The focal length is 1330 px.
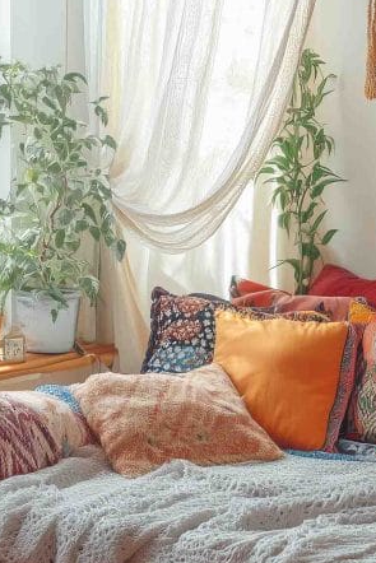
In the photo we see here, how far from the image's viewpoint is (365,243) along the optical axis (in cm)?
440

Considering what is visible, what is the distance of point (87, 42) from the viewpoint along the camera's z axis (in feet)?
15.1

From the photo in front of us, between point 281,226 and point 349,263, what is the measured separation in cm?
26

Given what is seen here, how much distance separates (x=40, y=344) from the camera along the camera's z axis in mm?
4431

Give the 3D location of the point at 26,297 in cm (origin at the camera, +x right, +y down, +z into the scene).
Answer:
(-54, 5, 439)

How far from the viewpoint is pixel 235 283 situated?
4267 millimetres

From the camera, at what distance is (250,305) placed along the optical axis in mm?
4142

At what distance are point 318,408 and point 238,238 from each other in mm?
922

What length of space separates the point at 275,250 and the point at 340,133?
448mm

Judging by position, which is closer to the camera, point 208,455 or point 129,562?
point 129,562

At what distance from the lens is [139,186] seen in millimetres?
4361

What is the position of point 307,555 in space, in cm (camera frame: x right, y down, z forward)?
(25, 57, 274)

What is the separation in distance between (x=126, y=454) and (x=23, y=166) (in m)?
1.34

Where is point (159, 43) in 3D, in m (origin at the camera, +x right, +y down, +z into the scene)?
(-0.09, -0.76, 4.28)

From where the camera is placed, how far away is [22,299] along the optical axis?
440 centimetres

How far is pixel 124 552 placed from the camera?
2886 mm

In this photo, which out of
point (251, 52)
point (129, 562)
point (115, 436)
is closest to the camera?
point (129, 562)

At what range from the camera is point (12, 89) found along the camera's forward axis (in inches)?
169

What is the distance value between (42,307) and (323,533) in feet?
5.98

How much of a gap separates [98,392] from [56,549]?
0.76 meters

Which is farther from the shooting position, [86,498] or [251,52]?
[251,52]

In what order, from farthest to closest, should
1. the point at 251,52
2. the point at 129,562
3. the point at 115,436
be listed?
the point at 251,52 > the point at 115,436 > the point at 129,562

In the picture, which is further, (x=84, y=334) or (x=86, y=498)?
(x=84, y=334)
